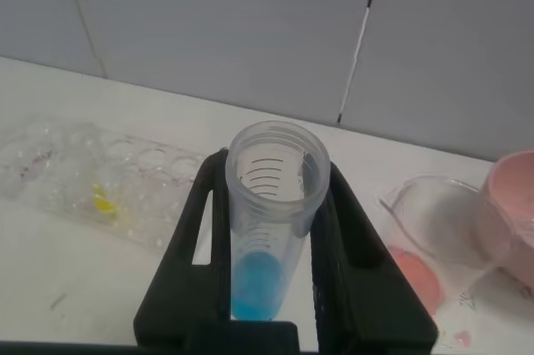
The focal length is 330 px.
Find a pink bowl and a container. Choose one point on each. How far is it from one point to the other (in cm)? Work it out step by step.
Pink bowl: pixel (525, 184), depth ≈ 33.2 cm
Container: pixel (440, 216), depth ≈ 35.7 cm
Gap in the image plane ≈ 8.2 cm
Depth gap = 35.7 − 33.2 = 2.5 cm
Distance = √(gap in the image plane² + depth gap²) = √(8.2² + 2.5²) = 8.6 cm
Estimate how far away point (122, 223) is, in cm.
35.3
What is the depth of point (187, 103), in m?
0.507
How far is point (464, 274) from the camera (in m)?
0.309
